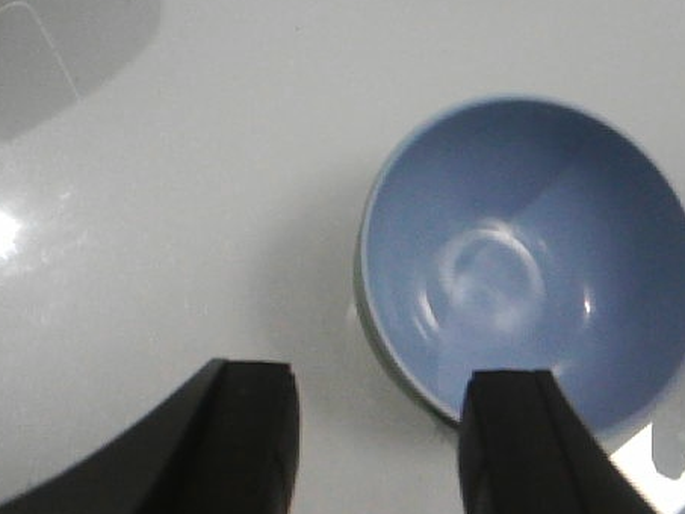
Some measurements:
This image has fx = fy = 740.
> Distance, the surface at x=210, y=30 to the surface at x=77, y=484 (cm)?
Somewhere around 32.5 centimetres.
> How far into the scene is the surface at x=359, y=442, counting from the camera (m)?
Close to 0.315 metres.
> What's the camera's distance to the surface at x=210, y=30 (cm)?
The surface at x=210, y=30 sits about 37.5 centimetres away.
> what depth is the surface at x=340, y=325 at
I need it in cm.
The depth is 33.0 centimetres.
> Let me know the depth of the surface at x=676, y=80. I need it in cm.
The camera is 37.2 centimetres from the surface at x=676, y=80.
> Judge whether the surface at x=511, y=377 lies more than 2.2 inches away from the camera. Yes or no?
Yes.
